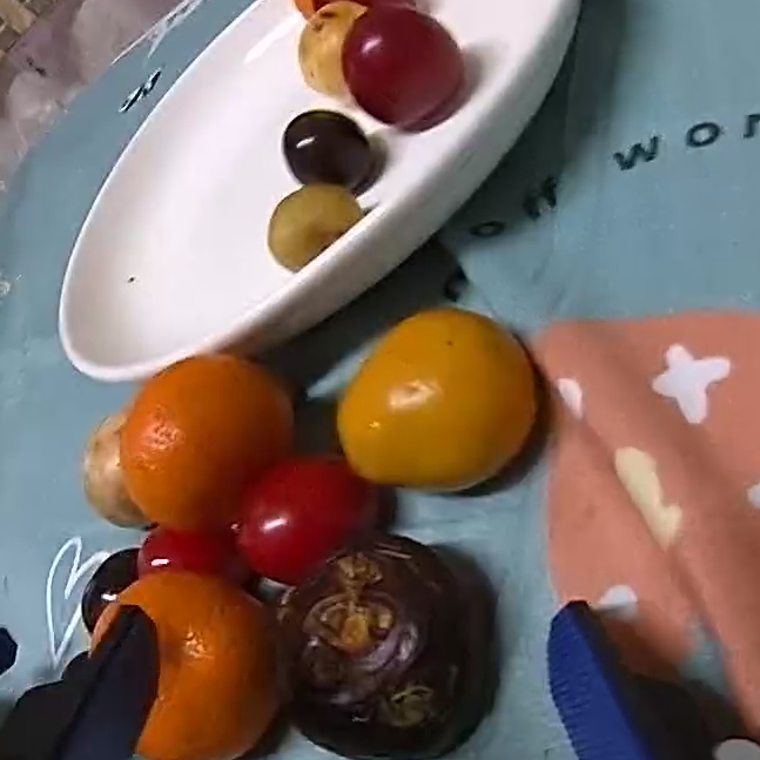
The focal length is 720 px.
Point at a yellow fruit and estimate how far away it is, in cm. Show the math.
Position in the image: (434, 397)
Edges: (394, 487), (494, 320)
Span in pixels = √((494 − 394)² + (487 − 320)²) = 195 px
Real span ≈ 3.9 cm
Distance = focal length × real span ÷ span in pixels = 720 × 3.9 ÷ 195 = 14.4 cm
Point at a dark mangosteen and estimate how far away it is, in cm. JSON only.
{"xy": [389, 651], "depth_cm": 12.5}
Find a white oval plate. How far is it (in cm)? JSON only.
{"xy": [176, 250], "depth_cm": 30.6}
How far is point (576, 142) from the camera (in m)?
0.181
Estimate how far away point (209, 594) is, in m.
0.152
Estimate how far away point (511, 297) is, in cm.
16.1
